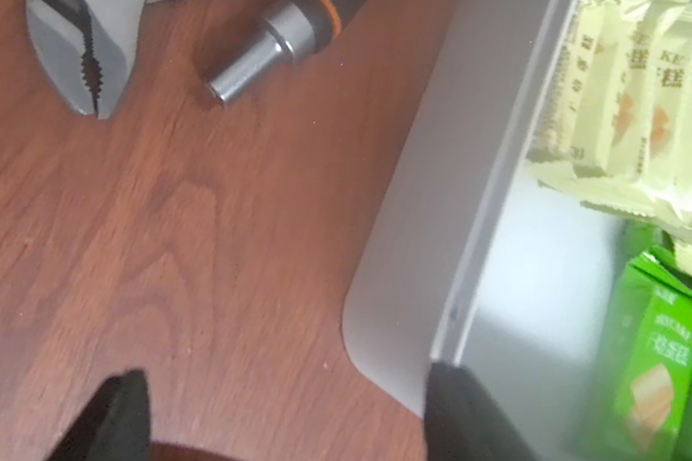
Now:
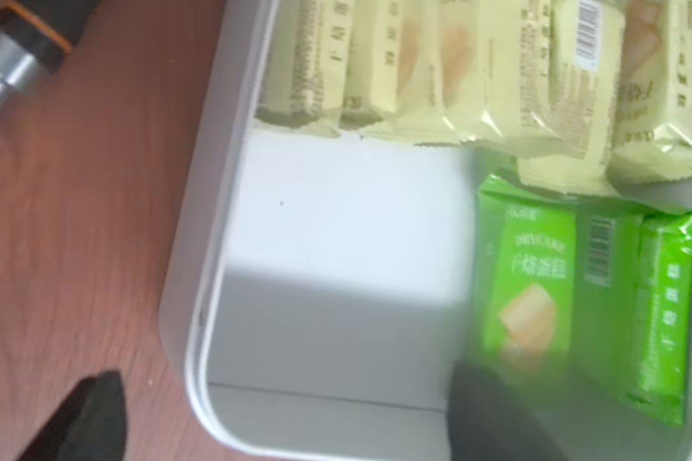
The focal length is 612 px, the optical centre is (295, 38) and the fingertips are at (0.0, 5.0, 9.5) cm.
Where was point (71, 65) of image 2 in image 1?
[326, 50]
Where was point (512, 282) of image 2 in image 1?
[645, 357]
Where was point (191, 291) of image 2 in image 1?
[431, 289]
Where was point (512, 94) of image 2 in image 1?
[691, 181]
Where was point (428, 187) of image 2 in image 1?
[578, 247]
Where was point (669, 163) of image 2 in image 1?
out of view
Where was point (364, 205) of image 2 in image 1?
[525, 250]
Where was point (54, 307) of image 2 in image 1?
[260, 272]
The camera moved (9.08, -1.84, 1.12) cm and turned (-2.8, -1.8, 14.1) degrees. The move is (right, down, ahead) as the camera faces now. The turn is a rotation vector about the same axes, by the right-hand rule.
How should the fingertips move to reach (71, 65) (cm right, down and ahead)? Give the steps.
Same point in image 1: (326, 50)
Lens distortion: small
With the camera's turn undone = (326, 50) rotated by (2.8, 1.8, -14.1) degrees = (343, 10)
Shift in x = 343 - 71 = 272 px
Pixels from centre = 343 - 295 = 48 px
Depth = (focal length * move right - pixels from centre * move ahead) / shift = (612 * 9.08 - 48 * 1.12) / 272 = (5556.96 - 53.76) / 272 = 5503.2 / 272 = 20.2 cm
Right of the camera = (x - centre x) * depth / focal length = (71 - 295) * 20.2 / 612 = -7.4 cm
Down from the camera = (y - centre y) * depth / focal length = (65 - 38) * 20.2 / 612 = 0.9 cm
From the fingertips = (right, down, depth) - fingertips = (-7.4, 0.9, 20.2) - (0.0, 5.0, 9.5) = (-7.4, -4.1, 10.7) cm
Between the fingers? no
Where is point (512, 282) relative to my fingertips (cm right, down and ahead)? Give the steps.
Same point in image 1: (645, 357)
Lens distortion: small
With the camera's turn undone = (645, 357) rotated by (2.8, 1.8, -14.1) degrees = (727, 230)
Shift in x = 727 - 512 = 215 px
Pixels from centre = 727 - 295 = 432 px
Depth = (focal length * move right - pixels from centre * move ahead) / shift = (612 * 9.08 - 432 * 1.12) / 215 = (5556.96 - 483.84) / 215 = 5073.12 / 215 = 23.6 cm
Right of the camera: about 8.4 cm
Down from the camera: about 8.8 cm
From the fingertips = (right, down, depth) - fingertips = (8.4, 8.8, 23.6) - (0.0, 5.0, 9.5) = (8.4, 3.8, 14.1) cm
Between the fingers? no
